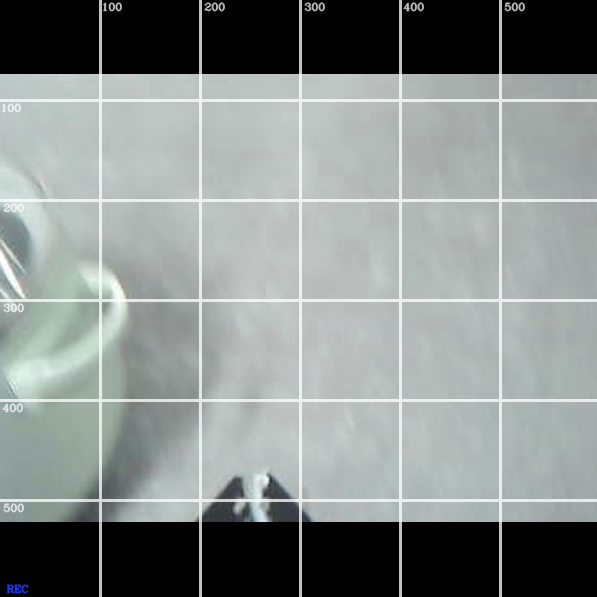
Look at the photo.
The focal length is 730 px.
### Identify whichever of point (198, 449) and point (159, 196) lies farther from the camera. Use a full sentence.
Of point (198, 449) and point (159, 196), the one with the larger depth is point (159, 196).

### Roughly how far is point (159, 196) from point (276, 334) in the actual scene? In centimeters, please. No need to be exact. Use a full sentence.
Going straight from point (159, 196) to point (276, 334) covers 21 centimetres.

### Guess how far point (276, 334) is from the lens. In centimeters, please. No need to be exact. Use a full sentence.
By my estimate, point (276, 334) is 48 centimetres from the camera.

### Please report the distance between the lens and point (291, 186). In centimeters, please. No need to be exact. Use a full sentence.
The estimated depth of point (291, 186) from the camera is 62 centimetres.

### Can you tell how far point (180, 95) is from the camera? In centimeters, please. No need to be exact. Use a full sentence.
The z-distance from the camera to point (180, 95) is 77 centimetres.

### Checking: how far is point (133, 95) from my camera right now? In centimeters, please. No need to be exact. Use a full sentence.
In this image, the depth of point (133, 95) is roughly 78 centimetres.

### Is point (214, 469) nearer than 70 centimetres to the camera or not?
Yep

